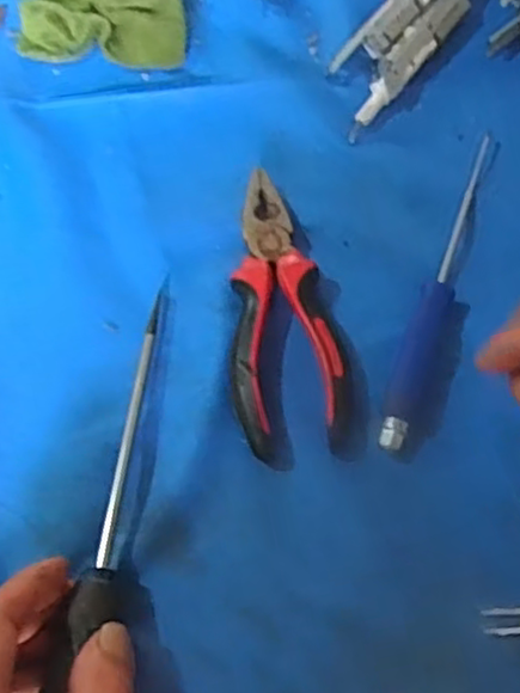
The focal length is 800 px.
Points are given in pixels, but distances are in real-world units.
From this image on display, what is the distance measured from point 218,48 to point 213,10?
0.03 metres

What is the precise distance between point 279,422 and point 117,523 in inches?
3.61

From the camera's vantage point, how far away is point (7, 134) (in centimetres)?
47.8

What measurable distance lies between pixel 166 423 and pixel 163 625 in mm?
97

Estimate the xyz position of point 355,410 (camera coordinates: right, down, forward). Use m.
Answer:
(0.048, 0.032, 0.398)

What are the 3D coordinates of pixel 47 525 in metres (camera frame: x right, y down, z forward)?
(-0.103, 0.087, 0.392)

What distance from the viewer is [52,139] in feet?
1.55

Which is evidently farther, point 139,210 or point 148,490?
point 139,210

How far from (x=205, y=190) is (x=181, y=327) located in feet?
0.27

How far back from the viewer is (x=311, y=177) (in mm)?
450

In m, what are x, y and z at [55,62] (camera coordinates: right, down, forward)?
(-0.121, -0.169, 0.494)

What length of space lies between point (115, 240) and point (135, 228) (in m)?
0.01

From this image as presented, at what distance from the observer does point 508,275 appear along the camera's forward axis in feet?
1.38

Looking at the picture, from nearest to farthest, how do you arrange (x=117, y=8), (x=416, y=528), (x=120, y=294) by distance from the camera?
(x=416, y=528) < (x=120, y=294) < (x=117, y=8)

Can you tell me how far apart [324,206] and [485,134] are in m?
0.10

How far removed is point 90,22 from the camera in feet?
1.60

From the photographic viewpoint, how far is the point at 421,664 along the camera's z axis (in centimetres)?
34.7

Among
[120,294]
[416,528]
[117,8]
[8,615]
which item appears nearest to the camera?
[8,615]

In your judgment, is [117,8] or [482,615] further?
[117,8]

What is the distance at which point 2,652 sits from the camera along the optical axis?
310 millimetres

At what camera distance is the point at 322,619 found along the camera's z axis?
0.36 m

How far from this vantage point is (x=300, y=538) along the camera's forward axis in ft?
1.24

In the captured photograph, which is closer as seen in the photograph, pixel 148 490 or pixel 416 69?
pixel 148 490
